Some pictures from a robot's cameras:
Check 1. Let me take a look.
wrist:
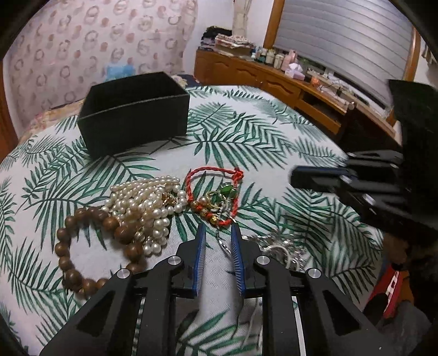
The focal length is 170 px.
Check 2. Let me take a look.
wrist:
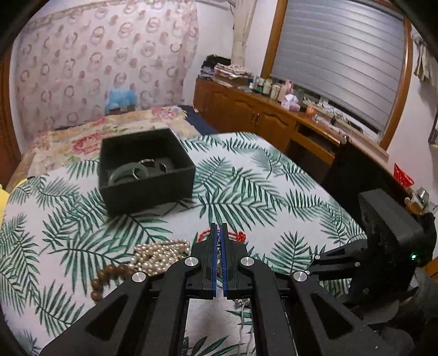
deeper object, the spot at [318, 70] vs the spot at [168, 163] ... The spot at [318, 70]
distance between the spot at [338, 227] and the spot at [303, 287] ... 292mm
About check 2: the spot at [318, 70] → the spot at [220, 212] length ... 1736mm
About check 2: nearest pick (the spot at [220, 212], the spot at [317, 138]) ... The spot at [220, 212]
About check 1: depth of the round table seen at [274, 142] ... 235mm
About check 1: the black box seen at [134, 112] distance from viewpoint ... 146mm
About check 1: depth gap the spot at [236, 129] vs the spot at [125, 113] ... 97mm
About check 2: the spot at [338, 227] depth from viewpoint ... 266mm
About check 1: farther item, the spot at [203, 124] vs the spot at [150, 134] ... The spot at [203, 124]
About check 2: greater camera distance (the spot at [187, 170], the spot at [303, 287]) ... The spot at [187, 170]
